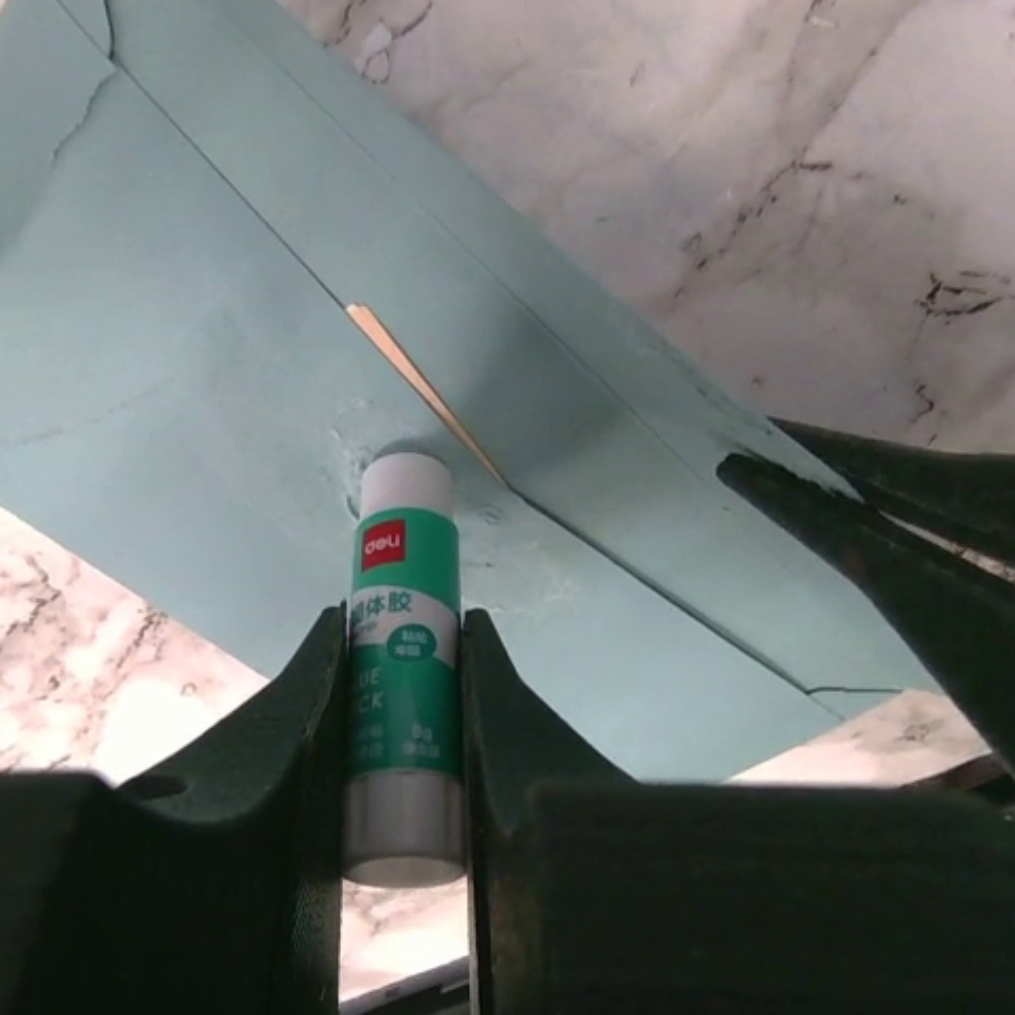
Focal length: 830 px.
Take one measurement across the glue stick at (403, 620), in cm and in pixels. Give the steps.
Physical size: about 7.6 cm
Edges: (403, 453), (403, 887)
Size in pixels = 887 - 453 = 434 px
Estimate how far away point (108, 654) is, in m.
0.205
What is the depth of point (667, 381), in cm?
15.0
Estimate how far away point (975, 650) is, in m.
0.089
